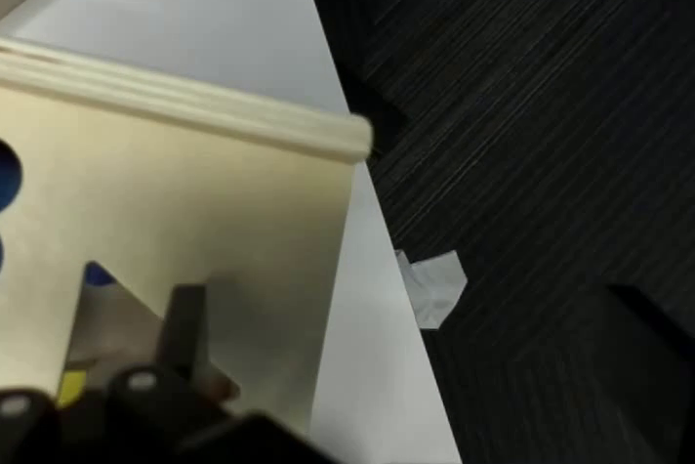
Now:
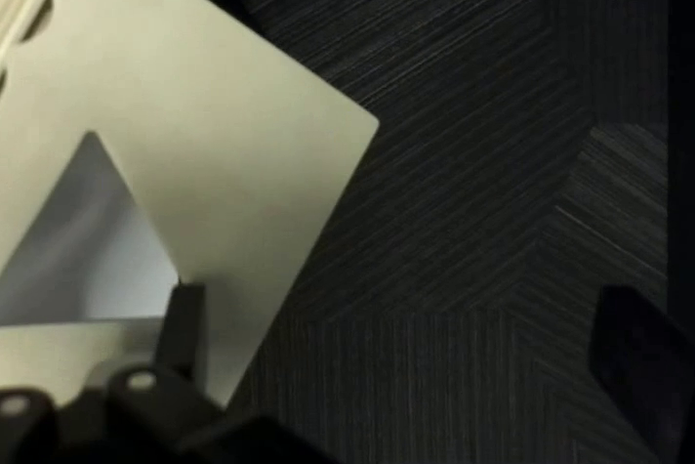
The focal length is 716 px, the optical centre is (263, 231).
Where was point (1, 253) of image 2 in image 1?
out of view
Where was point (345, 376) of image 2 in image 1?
[546, 413]
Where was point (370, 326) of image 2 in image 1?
[559, 357]
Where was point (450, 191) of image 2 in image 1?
[608, 200]
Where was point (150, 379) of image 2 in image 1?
on the gripper
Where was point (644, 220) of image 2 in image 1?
out of view
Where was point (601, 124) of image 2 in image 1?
out of view
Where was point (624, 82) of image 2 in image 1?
out of view
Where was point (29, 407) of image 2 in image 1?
on the gripper
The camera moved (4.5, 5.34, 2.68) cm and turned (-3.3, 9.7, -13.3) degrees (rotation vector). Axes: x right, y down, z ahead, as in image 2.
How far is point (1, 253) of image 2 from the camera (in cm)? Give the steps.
In image 1: out of view, so can't triangulate
Estimated depth ≈ 15.1 cm
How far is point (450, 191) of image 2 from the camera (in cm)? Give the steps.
In image 1: (608, 200)
Lens distortion: small
Without the rotation = (608, 200) rotated by (3.3, -9.7, 13.3) degrees = (473, 224)
Parallax in y = 224 − 191 = 33 px
Pixels from centre = 224 − 231 = -7 px
Depth = (focal length × move down − pixels from centre × move ahead) / parallax = (716 × 5.34 − (-7) × 2.68) / 33 = (3823.44 − (-18.76)) / 33 = 3842.2 / 33 = 116.4 cm
